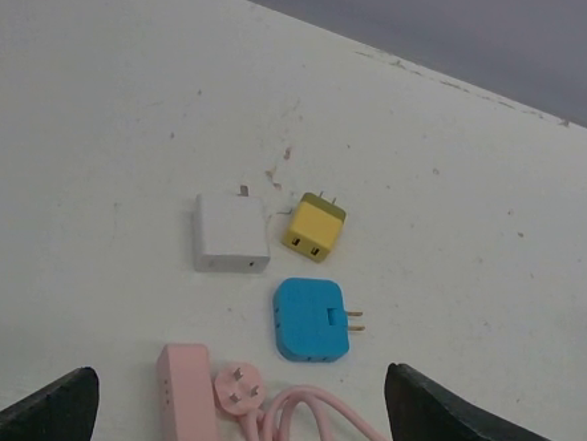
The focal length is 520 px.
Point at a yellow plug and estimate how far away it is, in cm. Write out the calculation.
Pixel: (318, 222)
Opposite edges: (301, 254), (327, 201)
Span in the image = √((327 - 301)² + (254 - 201)²) = 59 px
Real span ≈ 5.0 cm
Distance from the camera = focal length × real span / span in the image = 520 × 5.0 / 59 = 44.1 cm
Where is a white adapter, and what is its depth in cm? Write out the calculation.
Pixel: (231, 243)
Opposite edges: (231, 195), (231, 271)
Span in the image = 271 - 195 = 76 px
Real span ≈ 6.1 cm
Distance from the camera = focal length × real span / span in the image = 520 × 6.1 / 76 = 41.7 cm
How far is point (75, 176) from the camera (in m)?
0.41
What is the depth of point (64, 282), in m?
0.37
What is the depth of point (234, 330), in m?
0.39
